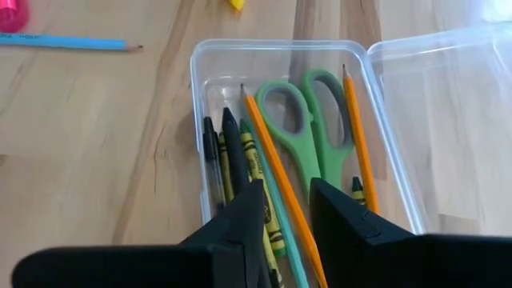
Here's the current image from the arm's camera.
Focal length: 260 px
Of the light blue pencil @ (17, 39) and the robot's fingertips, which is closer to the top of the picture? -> The light blue pencil @ (17, 39)
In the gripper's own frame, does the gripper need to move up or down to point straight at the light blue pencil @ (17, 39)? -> Up
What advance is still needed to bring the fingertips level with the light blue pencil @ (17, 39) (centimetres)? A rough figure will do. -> 9 centimetres
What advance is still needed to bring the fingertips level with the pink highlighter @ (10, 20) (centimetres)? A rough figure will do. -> 9 centimetres
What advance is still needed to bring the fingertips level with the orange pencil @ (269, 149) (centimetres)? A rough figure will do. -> 7 centimetres
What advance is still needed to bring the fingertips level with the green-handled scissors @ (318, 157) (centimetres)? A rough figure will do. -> 8 centimetres
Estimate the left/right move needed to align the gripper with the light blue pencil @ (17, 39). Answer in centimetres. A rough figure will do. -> 17 centimetres to the left
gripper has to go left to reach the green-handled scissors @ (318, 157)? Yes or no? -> No
